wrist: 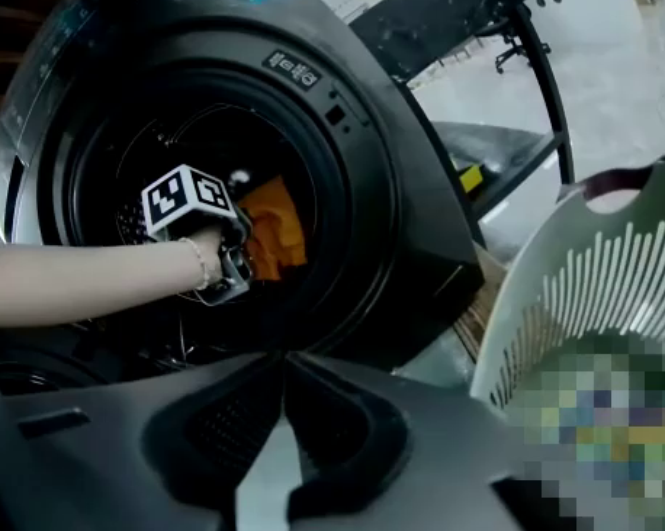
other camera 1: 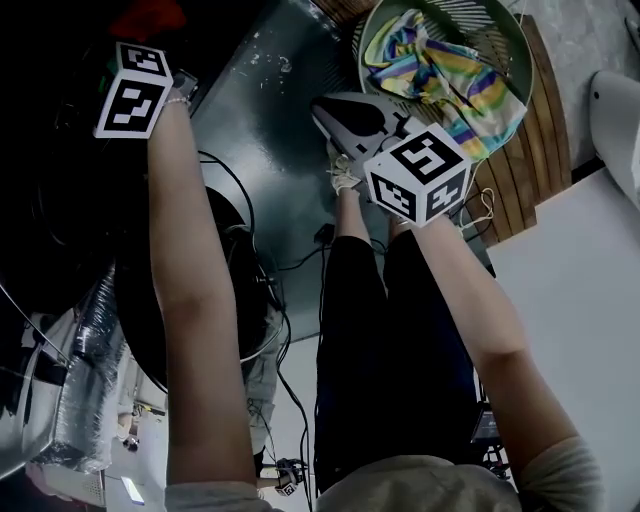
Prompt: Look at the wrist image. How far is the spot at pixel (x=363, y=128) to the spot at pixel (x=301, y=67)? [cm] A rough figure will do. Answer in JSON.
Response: {"estimate_cm": 9}

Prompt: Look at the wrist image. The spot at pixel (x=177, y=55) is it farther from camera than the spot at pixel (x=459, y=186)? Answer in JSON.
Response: {"estimate": false}

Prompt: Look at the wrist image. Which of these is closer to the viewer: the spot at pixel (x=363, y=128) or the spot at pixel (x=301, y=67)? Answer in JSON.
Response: {"estimate": "spot at pixel (x=301, y=67)"}

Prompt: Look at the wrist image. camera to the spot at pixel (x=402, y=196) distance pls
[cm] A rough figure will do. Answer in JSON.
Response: {"estimate_cm": 26}

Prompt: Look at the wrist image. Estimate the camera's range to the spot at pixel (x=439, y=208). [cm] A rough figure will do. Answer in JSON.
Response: {"estimate_cm": 30}

